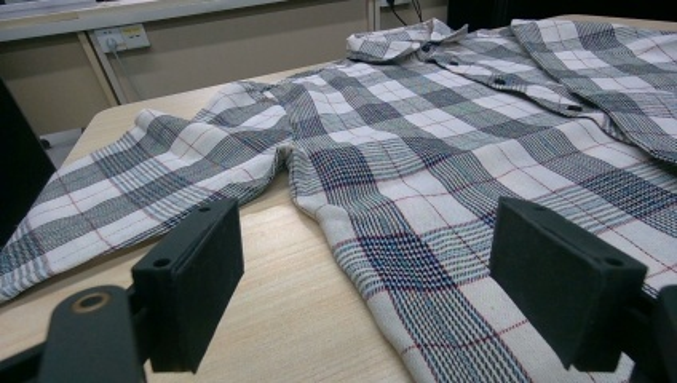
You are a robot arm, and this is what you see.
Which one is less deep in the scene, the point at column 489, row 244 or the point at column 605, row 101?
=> the point at column 489, row 244
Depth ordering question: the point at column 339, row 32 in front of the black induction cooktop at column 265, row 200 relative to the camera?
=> I don't see any black induction cooktop in this image.
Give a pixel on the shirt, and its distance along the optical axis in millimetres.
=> column 447, row 160, 235 mm
